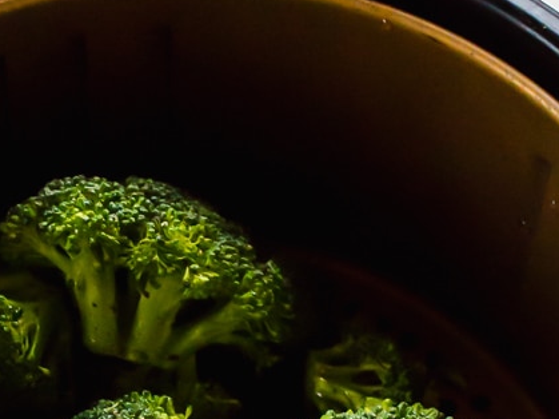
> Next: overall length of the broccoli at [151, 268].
Looks like 2.8 inches.
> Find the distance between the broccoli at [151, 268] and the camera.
It's about 22.7 inches away.
